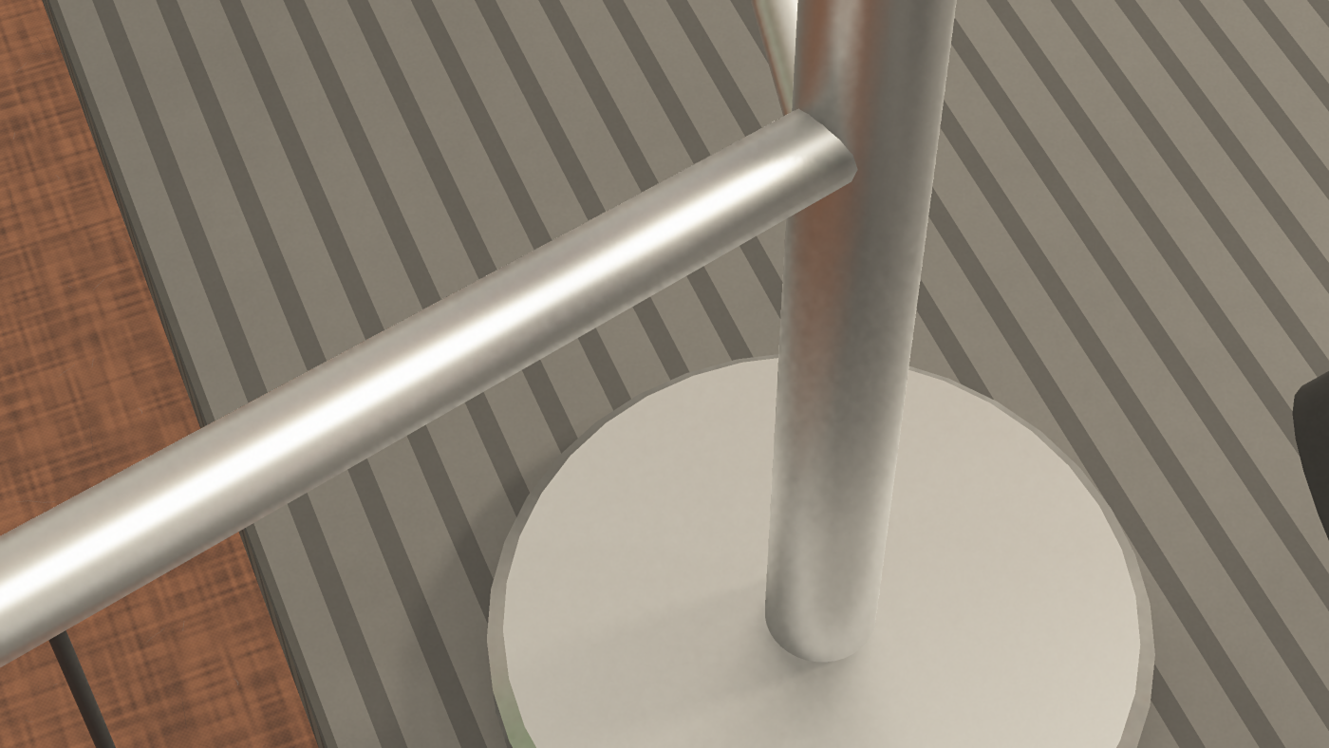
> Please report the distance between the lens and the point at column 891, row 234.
It's 12.6 inches away.
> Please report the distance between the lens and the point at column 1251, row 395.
It's 18.2 inches away.
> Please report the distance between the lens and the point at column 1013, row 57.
It's 20.2 inches away.
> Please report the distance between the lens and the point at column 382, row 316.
It's 18.7 inches away.
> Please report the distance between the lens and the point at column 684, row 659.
It's 16.3 inches away.
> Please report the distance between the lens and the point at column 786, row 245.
It's 13.1 inches away.
